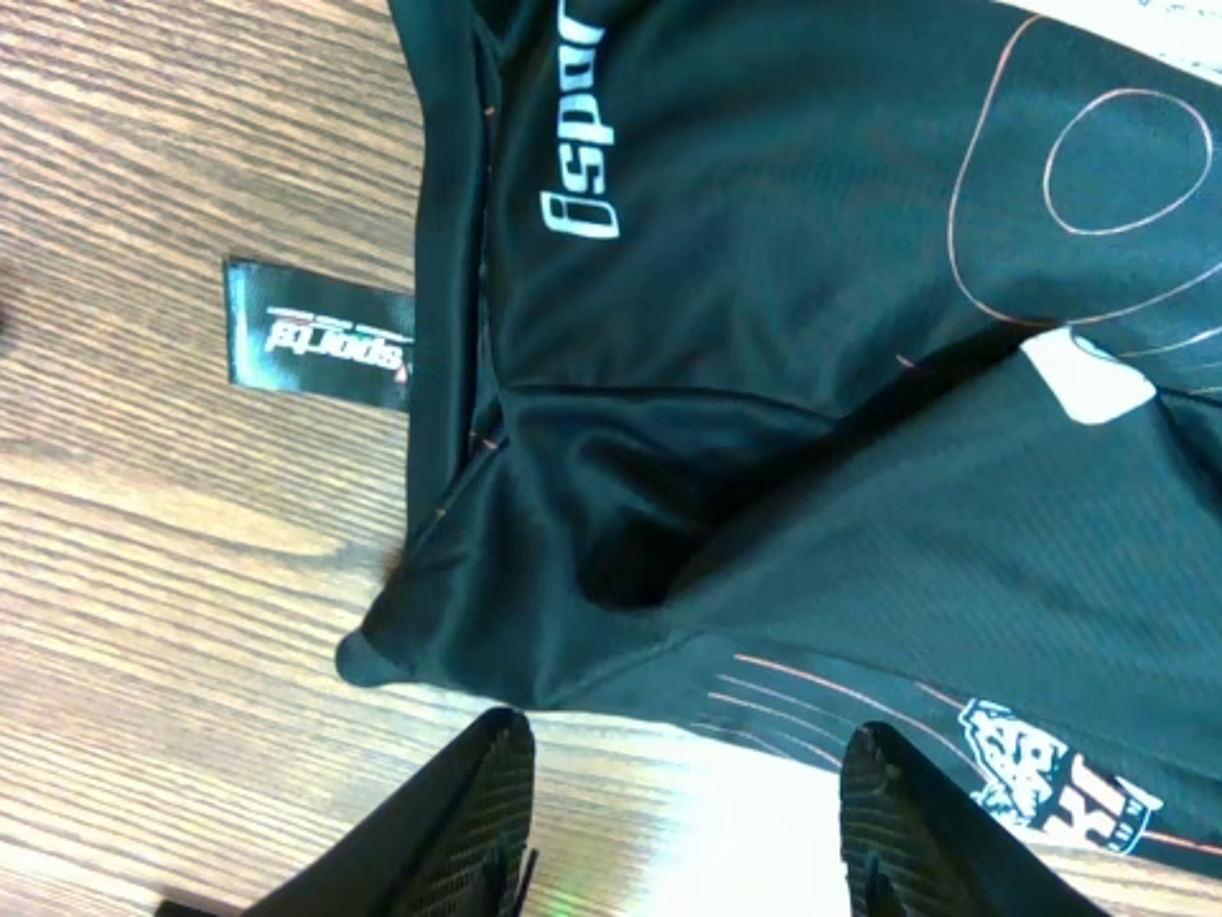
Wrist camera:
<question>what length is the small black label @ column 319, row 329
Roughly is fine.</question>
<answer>about 44 mm</answer>
